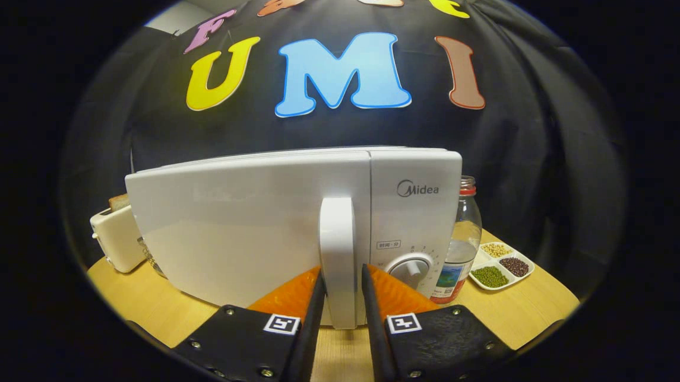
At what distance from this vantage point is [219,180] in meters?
0.123

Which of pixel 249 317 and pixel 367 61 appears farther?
pixel 367 61

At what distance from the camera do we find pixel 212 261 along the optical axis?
147 millimetres

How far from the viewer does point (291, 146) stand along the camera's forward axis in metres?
0.465

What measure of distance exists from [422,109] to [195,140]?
682 mm

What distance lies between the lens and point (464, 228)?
0.526 ft

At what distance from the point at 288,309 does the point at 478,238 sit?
0.196 metres

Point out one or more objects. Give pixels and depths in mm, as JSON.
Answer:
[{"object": "dial", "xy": [411, 267], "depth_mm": 132}]

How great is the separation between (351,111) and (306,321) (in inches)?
18.28

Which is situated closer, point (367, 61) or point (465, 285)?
point (465, 285)

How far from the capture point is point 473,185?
6.20 inches

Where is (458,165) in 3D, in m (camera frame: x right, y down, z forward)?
(0.084, -0.021, 0.120)

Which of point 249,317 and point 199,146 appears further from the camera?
point 199,146

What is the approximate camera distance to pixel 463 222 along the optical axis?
0.160 m

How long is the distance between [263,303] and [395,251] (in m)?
0.101

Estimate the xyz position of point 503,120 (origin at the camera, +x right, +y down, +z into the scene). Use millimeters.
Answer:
(481, -242, 383)

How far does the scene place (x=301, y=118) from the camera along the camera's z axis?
446 millimetres

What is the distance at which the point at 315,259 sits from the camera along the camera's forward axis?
13.8 centimetres
